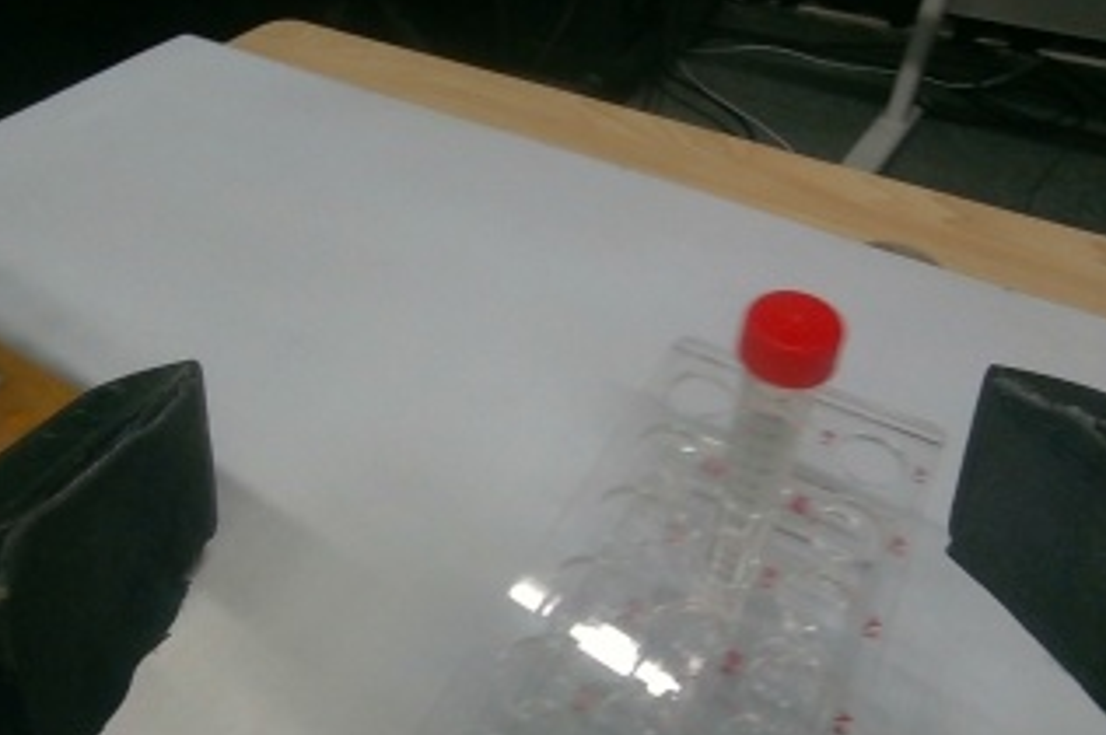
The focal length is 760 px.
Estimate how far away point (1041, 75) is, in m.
1.715
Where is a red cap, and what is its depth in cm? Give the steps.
Location: (796, 327)
Opposite edges: (743, 325), (837, 352)
Size in pixels = √((837 − 743)² + (352 − 325)²) = 98 px
True size ≈ 1.9 cm
Depth = focal length × true size / size in pixels = 760 × 1.9 / 98 = 14.7 cm
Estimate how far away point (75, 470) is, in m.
0.064
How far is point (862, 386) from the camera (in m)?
0.311
